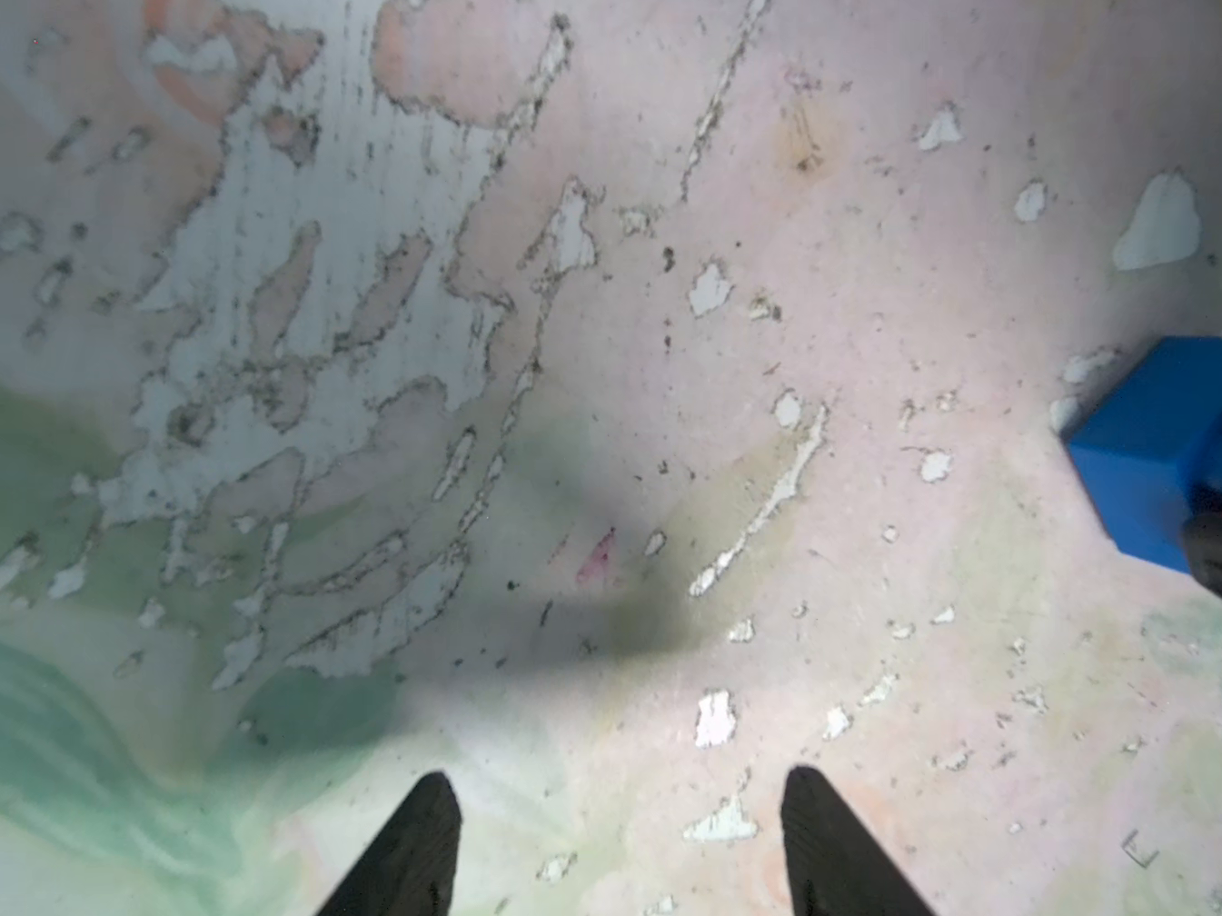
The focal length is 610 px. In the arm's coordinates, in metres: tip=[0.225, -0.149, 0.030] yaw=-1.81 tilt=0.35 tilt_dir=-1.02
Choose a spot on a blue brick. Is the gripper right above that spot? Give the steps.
Blue brick: at (1163, 443)
Spot straight below the gripper: (594, 699)
Error right in the picture ≈ 0.100 m
Error up in the picture ≈ 0.043 m
Picture right, in the arm's axes = (cos(yaw), sin(yaw)) = (cos(-1.81), sin(-1.81)) = (-0.237, -0.972)
Picture up, in the arm's axes = (-sin(yaw), cos(yaw)) = (0.972, -0.237)
Move = error right × picture right + error up × picture up = 0.100 × (-0.237, -0.972) + 0.043 × (0.972, -0.237) = (0.018, -0.107) m
Target = tip + move = (0.225, -0.149) + (0.018, -0.107) = (0.243, -0.256) m
Distance to move = √(0.018² + (-0.107)²) = 0.109 m
Lined up (within 0.02 m)? 0.109 ≥ 0.02, so no
